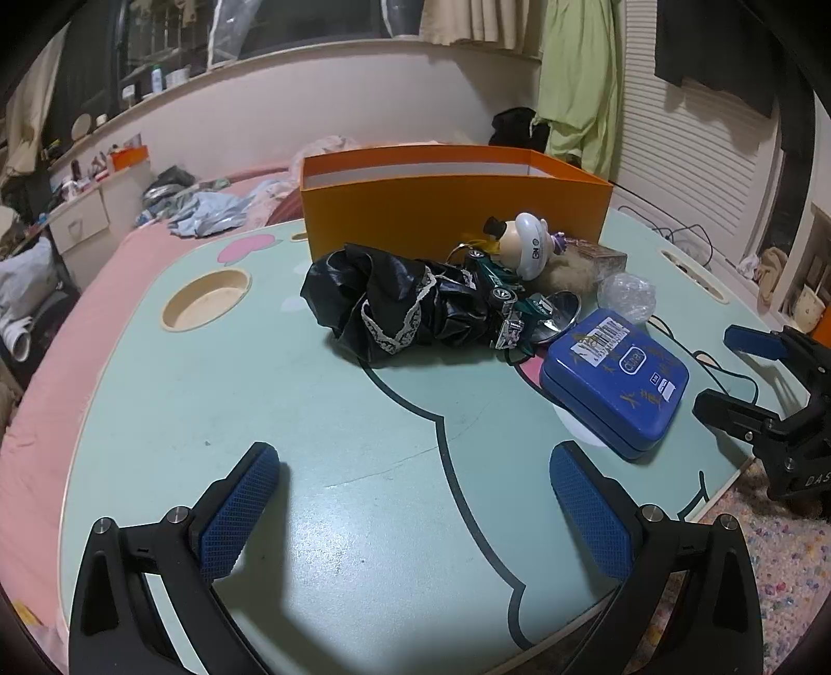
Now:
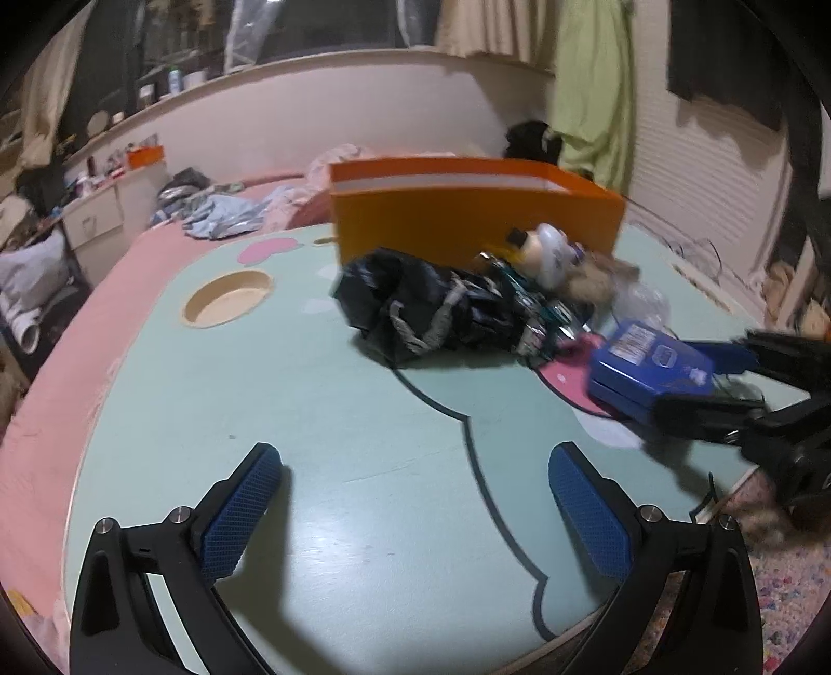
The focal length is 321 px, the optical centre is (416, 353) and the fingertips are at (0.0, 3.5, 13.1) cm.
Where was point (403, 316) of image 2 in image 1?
[373, 314]
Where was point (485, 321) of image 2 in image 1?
[460, 316]
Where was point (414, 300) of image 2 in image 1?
[385, 298]
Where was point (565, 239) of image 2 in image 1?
[546, 227]
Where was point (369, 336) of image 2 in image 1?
[341, 335]
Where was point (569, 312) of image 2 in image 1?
[549, 304]
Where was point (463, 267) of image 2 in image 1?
[439, 259]
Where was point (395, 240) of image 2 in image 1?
[370, 234]
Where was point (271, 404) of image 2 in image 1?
[248, 407]
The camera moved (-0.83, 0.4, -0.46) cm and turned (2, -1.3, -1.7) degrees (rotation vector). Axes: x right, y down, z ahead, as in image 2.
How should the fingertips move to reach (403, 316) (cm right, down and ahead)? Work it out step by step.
Same point in image 1: (373, 314)
Lens distortion: small
With the camera's turn undone = (373, 314) rotated by (-2, 1.3, 1.7) degrees = (382, 324)
Shift in x = 382 - 403 = -21 px
Pixels from centre = 382 - 416 = -34 px
Depth = (focal length · move right - pixels from centre · move ahead) / shift = (321 · (-0.83) - (-34) · (-0.46)) / (-21) = (-266.43 - 15.64) / (-21) = -282.07 / (-21) = 13.4 cm
Right of the camera = (x - centre x) · depth / focal length = (403 - 416) · 13.4 / 321 = -0.5 cm
Down from the camera = (y - centre y) · depth / focal length = (316 - 353) · 13.4 / 321 = -1.5 cm
From the fingertips = (right, down, depth) - fingertips = (-0.5, -1.5, 13.4) - (0.0, 3.5, 13.1) = (-0.5, -5.0, 0.3) cm
Between the fingers? no
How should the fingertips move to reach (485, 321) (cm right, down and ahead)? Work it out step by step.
Same point in image 1: (460, 316)
Lens distortion: small
With the camera's turn undone = (460, 316) rotated by (-2, 1.3, 1.7) degrees = (468, 329)
Shift in x = 468 - 485 = -17 px
Pixels from centre = 468 - 416 = 52 px
Depth = (focal length · move right - pixels from centre · move ahead) / shift = (321 · (-0.83) - 52 · (-0.46)) / (-17) = (-266.43 - (-23.92)) / (-17) = -242.51 / (-17) = 14.3 cm
Right of the camera = (x - centre x) · depth / focal length = (485 - 416) · 14.3 / 321 = 3.1 cm
Down from the camera = (y - centre y) · depth / focal length = (321 - 353) · 14.3 / 321 = -1.4 cm
From the fingertips = (right, down, depth) - fingertips = (3.1, -1.4, 14.3) - (0.0, 3.5, 13.1) = (3.1, -4.9, 1.2) cm
Between the fingers? no
